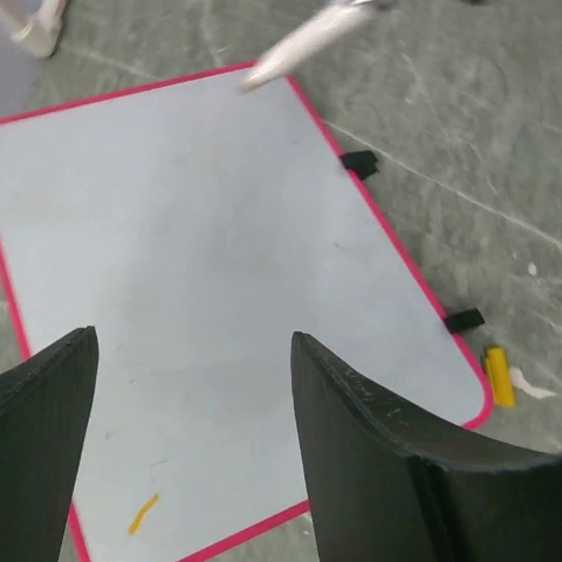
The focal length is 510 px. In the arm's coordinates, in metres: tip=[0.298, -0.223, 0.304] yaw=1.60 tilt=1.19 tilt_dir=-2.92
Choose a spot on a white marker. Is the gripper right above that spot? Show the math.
White marker: at (275, 63)
Spot straight below the gripper: (365, 390)
Gap right in the picture ≈ 0.034 m, ignoring height (the point only appears left of the landing spot because of the viewpoint)
Gap up in the picture ≈ 0.072 m
Picture right, in the arm's axes = (cos(yaw), sin(yaw)) = (cos(1.60), sin(1.60)) = (-0.029, 1.000)
Picture up, in the arm's axes = (-sin(yaw), cos(yaw)) = (-1.000, -0.029)
Move = gap right × picture right + gap up × picture up = 0.034 × (-0.029, 1.000) + 0.072 × (-1.000, -0.029) = (-0.073, 0.032) m
Target = tip + move = (0.298, -0.223) + (-0.073, 0.032) = (0.225, -0.191) m
Length of the move = √((-0.073)² + 0.032²) = 0.080 m
Lined up (within 0.02 m)? 0.080 ≥ 0.02, so no
